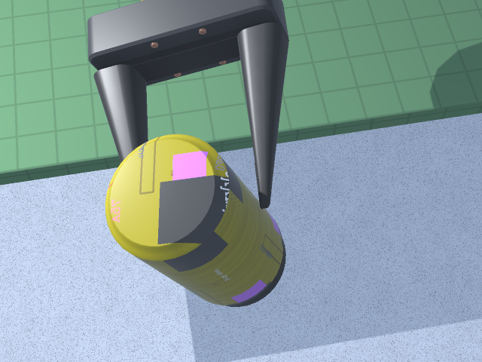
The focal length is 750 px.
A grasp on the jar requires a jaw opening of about 7cm.
